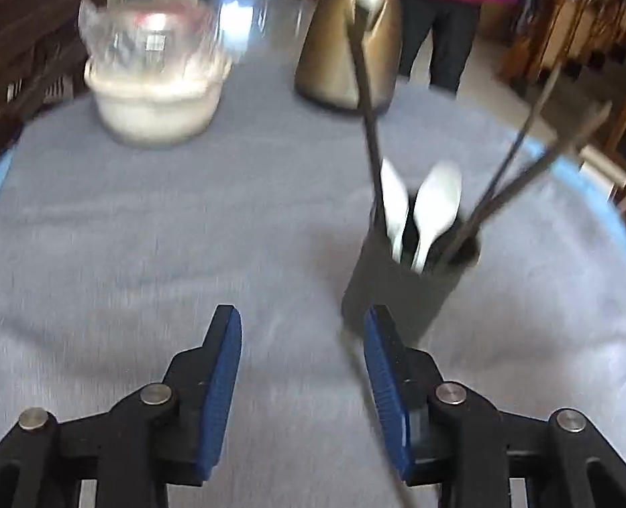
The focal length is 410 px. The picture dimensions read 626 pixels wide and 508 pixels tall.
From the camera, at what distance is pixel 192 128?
0.47 meters

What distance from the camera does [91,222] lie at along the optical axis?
35.1 centimetres

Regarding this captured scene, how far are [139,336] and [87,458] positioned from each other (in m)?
0.23

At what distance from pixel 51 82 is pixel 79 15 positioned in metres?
0.27

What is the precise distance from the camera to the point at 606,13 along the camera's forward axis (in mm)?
2317

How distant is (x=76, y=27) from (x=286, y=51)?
2141 mm

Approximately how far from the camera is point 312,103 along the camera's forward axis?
595 millimetres

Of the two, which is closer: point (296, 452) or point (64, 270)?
point (296, 452)

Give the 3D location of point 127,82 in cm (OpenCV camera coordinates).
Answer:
(-19.8, -18.1, 38.1)

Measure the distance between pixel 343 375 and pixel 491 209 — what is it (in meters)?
0.16

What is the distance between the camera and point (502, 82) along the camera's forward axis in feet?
9.66

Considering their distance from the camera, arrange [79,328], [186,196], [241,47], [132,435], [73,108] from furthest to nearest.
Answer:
[241,47]
[73,108]
[186,196]
[79,328]
[132,435]

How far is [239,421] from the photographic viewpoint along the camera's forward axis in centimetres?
25.7

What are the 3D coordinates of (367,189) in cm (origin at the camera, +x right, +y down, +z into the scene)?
(6.2, -7.3, 46.5)

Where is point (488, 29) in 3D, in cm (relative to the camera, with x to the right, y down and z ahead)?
(210.7, -258.0, 400.3)

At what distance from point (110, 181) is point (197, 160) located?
4.08 inches

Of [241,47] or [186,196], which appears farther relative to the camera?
[241,47]

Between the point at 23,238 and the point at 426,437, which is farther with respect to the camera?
the point at 23,238

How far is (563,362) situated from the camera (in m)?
0.33

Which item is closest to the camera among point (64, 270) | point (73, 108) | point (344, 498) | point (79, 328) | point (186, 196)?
point (344, 498)

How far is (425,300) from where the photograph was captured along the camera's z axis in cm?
27.1

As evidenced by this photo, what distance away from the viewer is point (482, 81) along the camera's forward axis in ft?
9.24

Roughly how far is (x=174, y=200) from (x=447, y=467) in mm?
376
